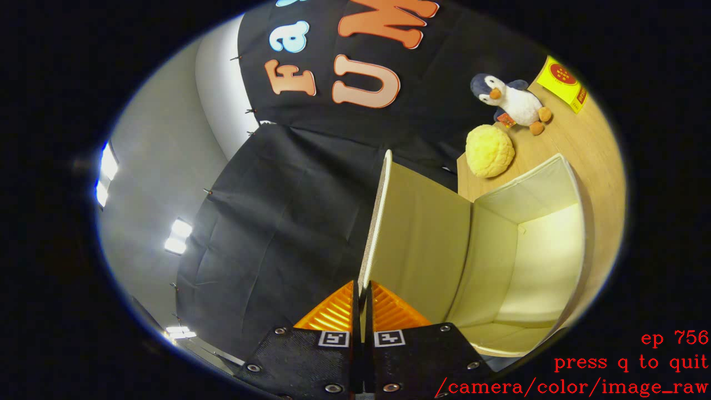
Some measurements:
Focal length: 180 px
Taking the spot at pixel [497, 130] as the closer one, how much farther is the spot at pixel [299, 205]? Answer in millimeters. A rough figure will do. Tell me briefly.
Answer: By about 528mm.
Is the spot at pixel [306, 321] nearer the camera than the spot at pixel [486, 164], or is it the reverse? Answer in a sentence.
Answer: I'd say the spot at pixel [306, 321].
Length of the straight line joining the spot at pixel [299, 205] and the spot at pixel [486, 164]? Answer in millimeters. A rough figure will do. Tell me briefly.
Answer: Around 815mm, point to point.
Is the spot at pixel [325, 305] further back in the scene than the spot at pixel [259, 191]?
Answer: no
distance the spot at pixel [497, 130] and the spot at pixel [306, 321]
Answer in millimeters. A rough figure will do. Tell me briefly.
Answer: 577mm or so.
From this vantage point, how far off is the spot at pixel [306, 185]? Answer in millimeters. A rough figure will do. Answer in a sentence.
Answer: I'd say 924mm.
